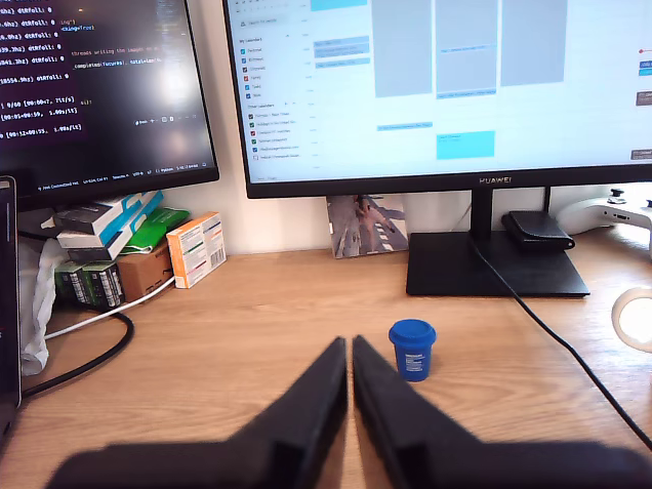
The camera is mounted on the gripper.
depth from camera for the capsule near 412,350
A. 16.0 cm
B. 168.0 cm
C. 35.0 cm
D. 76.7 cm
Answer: C
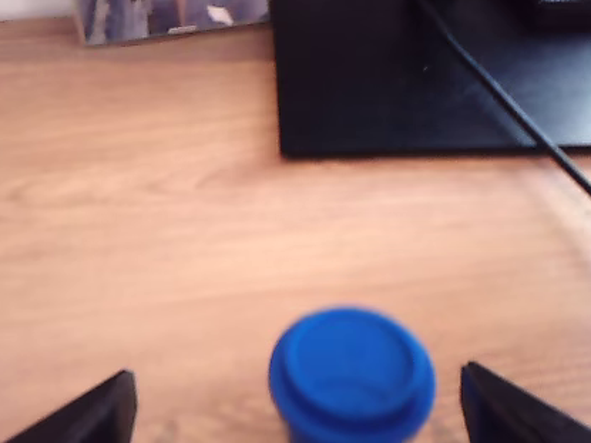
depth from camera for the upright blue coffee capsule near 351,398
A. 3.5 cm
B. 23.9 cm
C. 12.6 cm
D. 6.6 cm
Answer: C
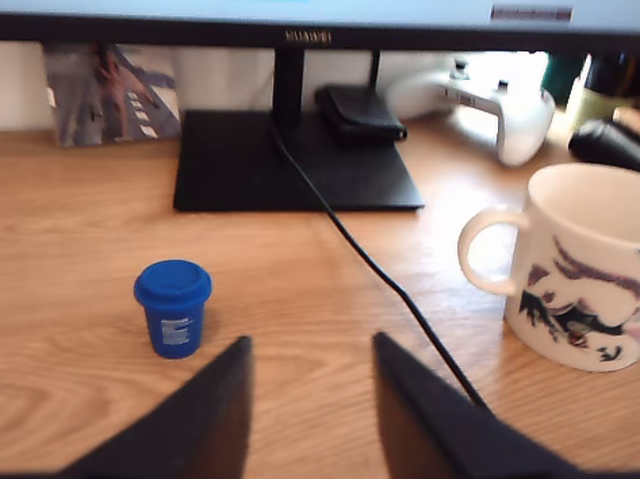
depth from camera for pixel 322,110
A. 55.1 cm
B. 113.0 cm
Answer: A
